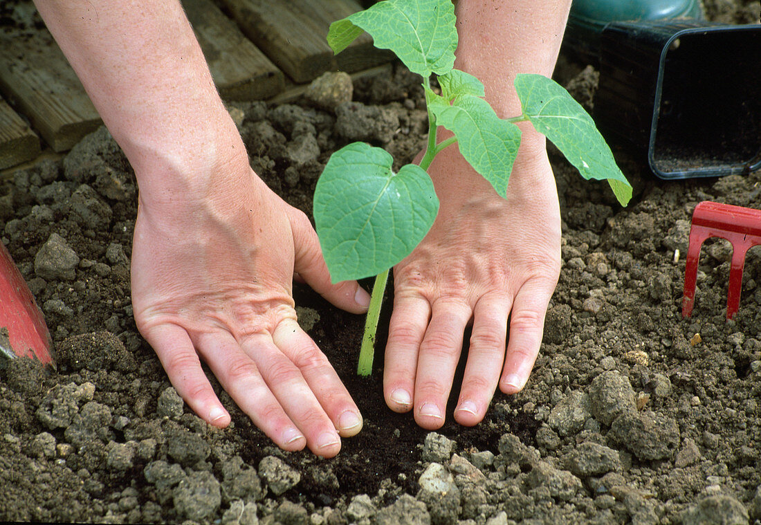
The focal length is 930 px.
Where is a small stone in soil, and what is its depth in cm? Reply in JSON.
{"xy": [716, 512], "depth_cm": 52.1}
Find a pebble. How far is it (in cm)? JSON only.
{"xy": [647, 434], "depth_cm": 58.0}
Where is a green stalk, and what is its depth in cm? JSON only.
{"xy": [384, 276], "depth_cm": 58.6}
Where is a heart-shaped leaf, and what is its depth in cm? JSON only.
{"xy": [371, 211], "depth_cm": 49.6}
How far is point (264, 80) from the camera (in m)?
0.84
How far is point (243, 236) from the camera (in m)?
0.63
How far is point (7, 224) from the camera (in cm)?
70.5
